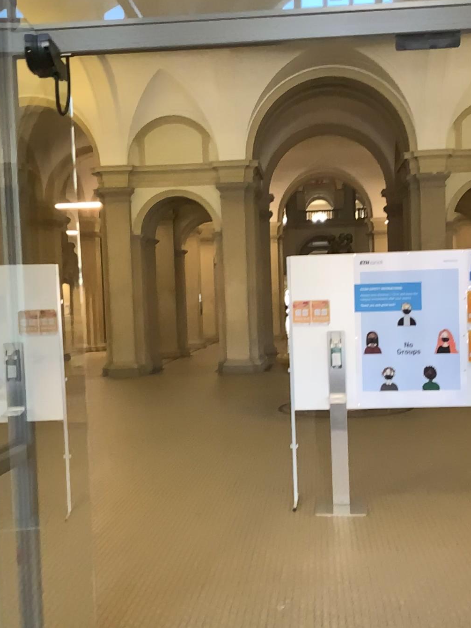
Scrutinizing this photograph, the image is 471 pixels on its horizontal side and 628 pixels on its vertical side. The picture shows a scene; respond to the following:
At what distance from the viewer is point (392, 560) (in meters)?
4.37

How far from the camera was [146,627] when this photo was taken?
361 centimetres

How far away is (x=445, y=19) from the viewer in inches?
92.6

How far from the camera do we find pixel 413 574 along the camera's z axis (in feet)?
13.5

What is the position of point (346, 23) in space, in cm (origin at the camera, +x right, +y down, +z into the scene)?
(35, -92, 237)

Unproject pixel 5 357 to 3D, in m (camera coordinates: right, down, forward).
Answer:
(-0.46, 0.09, 1.52)

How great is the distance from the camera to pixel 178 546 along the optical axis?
15.7 ft

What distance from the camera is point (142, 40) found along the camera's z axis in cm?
239

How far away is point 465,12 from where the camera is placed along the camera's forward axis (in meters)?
2.36

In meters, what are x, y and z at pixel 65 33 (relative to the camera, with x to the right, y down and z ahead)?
(-0.55, -0.91, 2.48)

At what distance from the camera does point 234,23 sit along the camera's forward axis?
2379 mm

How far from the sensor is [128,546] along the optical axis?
4.80 meters
